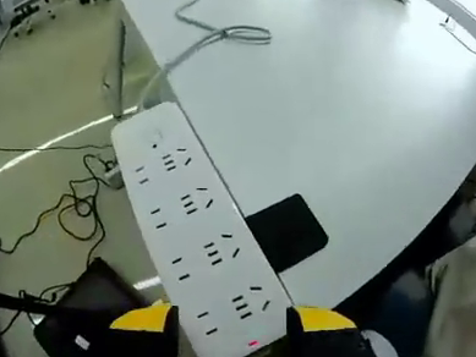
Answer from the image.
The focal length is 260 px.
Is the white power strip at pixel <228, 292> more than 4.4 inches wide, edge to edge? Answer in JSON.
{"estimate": false}
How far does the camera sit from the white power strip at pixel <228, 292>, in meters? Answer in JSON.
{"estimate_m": 0.161}
